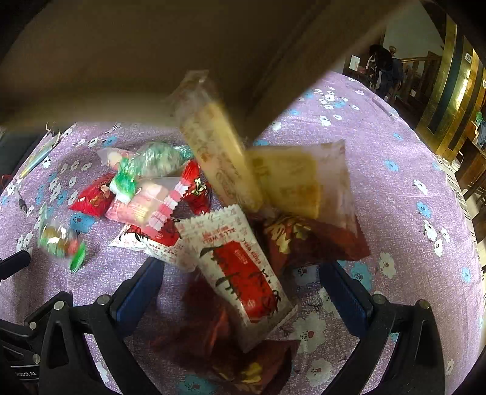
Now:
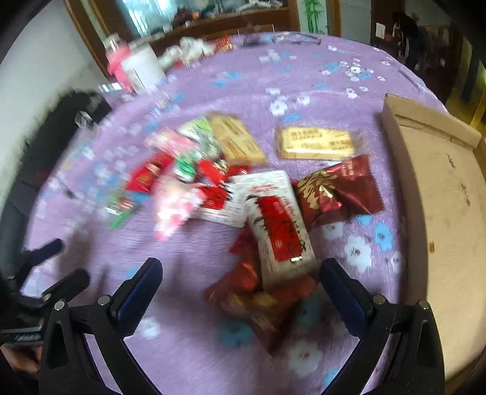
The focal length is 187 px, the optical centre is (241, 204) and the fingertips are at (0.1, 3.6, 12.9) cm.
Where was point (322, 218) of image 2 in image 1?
[294, 262]
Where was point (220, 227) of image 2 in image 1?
[169, 268]
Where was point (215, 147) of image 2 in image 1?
[172, 161]
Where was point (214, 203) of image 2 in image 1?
[162, 236]
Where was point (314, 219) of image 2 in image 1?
[284, 264]
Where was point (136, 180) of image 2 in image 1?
[84, 199]
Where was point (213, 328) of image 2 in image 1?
[168, 384]
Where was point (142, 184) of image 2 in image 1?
[91, 205]
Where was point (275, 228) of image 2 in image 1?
[243, 286]
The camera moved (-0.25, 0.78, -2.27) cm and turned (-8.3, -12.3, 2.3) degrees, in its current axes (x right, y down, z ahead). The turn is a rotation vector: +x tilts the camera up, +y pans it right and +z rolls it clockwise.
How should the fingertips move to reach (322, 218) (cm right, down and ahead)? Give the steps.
Same point in image 1: (294, 262)
Lens distortion: too large to triangulate
Depth ≈ 11.9 cm
Right of the camera ≈ 5.5 cm
Down from the camera ≈ 0.9 cm
From the fingertips = (right, down, depth) − fingertips = (5.5, 0.9, 11.9) − (0.1, 3.6, 12.9) = (5.4, -2.7, -1.0) cm
Between the fingers? no
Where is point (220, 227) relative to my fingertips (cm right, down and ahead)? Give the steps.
Same point in image 1: (169, 268)
Lens distortion: too large to triangulate
Depth ≈ 14.2 cm
Right of the camera = (x − centre x) × depth ÷ focal length = (220 − 241) × 14.2 ÷ 187 = -1.6 cm
Down from the camera = (y − centre y) × depth ÷ focal length = (227 − 204) × 14.2 ÷ 187 = 1.7 cm
From the fingertips = (right, down, depth) − fingertips = (-1.6, 1.7, 14.2) − (0.1, 3.6, 12.9) = (-1.7, -1.9, 1.3) cm
Between the fingers? no
